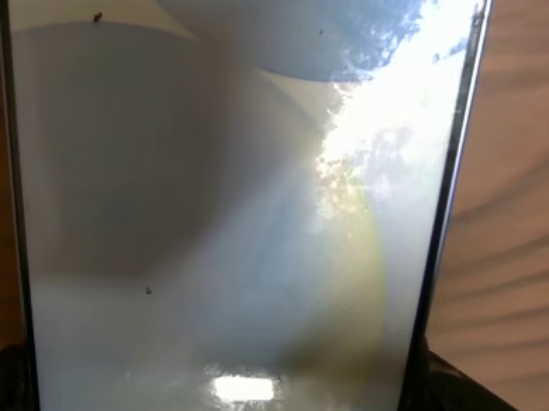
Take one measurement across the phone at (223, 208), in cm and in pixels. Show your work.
Real size ≈ 7.3 cm
Edges: (16, 208), (448, 208)
Apparent size = 448 - 16 = 432 px
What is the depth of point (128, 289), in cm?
8.0
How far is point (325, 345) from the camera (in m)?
0.083
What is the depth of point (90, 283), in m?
0.080
